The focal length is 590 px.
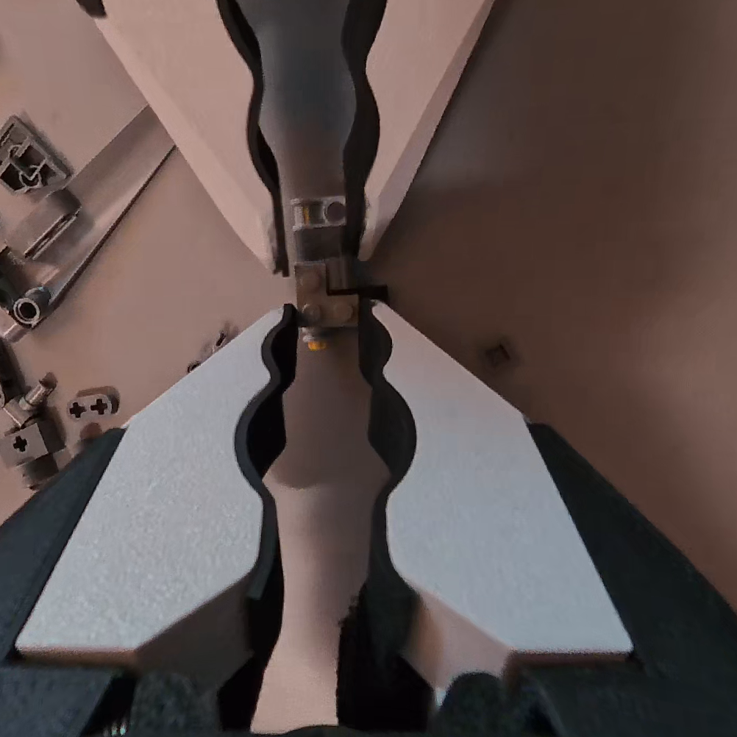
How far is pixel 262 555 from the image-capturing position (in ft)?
0.238

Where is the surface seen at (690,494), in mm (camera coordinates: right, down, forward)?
(82, 32, 158)

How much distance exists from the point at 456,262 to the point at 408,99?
0.055 m

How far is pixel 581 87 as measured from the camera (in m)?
0.152

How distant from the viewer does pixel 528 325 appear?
159 millimetres

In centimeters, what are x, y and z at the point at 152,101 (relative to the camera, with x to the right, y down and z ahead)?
(-4.0, -4.9, 10.6)

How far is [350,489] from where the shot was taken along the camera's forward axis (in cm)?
16.9

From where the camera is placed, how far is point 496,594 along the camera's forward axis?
0.070 metres

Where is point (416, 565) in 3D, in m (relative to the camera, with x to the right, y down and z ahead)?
(0.006, 0.024, 0.072)

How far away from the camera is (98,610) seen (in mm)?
65

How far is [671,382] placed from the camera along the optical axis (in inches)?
6.14

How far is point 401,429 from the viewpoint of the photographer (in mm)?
99

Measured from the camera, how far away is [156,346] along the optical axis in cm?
17.3
